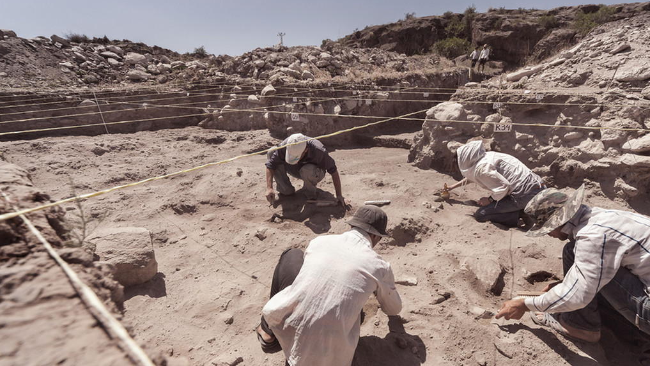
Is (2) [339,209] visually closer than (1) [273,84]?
Yes

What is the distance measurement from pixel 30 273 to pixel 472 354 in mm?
2399

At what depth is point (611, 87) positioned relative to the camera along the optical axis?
437 centimetres

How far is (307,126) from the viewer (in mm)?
7078

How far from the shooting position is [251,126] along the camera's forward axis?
753 cm

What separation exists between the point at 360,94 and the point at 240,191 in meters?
4.63

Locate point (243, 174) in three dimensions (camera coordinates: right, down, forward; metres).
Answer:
(-1.28, -0.12, 4.88)

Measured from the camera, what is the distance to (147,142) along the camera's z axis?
667cm

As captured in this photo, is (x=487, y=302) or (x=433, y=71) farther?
(x=433, y=71)

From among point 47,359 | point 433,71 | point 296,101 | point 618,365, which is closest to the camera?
point 47,359

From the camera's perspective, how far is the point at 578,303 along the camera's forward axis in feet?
5.74

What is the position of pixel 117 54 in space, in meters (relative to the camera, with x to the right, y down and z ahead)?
(-8.26, -5.14, 12.92)

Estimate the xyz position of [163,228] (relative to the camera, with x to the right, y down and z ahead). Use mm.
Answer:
(-1972, 570, 3844)

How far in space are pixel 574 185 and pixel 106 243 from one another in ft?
18.8

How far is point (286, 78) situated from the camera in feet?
27.1

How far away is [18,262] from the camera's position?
3.91ft

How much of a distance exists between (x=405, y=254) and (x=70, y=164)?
18.7ft

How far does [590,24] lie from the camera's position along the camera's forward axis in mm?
12889

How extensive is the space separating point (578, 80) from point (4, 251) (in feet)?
23.1

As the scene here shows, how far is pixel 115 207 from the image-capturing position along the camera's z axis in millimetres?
4257

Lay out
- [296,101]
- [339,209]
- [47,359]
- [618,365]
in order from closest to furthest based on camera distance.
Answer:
[47,359] < [618,365] < [339,209] < [296,101]

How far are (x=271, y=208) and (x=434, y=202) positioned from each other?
2.28m

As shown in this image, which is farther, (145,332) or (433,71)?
(433,71)
